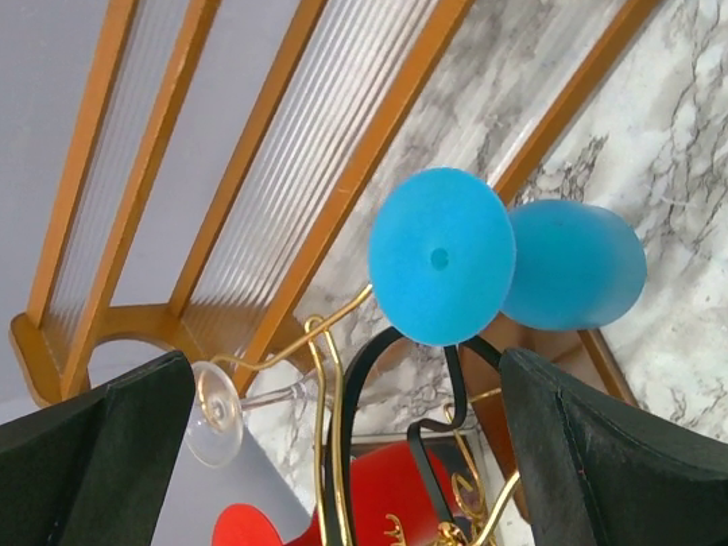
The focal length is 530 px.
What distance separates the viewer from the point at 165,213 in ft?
2.157

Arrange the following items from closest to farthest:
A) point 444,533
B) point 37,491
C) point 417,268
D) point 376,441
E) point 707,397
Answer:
point 37,491
point 417,268
point 444,533
point 707,397
point 376,441

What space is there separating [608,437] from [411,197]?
16.3cm

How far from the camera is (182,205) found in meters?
0.664

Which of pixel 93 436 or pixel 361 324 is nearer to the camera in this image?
pixel 93 436

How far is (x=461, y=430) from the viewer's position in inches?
20.04

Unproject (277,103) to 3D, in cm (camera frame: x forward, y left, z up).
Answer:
(45.3, 7.3, 14.3)

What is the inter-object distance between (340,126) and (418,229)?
0.206 meters

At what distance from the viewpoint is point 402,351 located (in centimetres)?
56.0

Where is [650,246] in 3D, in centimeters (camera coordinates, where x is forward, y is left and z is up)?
(40.6, -22.3, 2.1)

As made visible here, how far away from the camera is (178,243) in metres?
0.693

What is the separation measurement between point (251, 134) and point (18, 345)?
0.263m

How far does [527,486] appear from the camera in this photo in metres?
0.125

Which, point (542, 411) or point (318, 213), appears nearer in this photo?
point (542, 411)

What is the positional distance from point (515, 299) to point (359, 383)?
96 millimetres

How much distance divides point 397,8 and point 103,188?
0.817 feet

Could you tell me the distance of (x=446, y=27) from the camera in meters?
0.339

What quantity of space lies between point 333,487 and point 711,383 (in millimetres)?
302

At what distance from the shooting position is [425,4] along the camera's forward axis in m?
0.360

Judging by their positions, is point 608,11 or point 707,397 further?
point 608,11

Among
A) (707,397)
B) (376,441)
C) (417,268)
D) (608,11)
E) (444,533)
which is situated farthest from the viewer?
(376,441)

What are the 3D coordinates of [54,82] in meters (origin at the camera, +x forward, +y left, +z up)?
(0.497, 0.287, 0.176)

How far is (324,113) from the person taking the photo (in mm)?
423
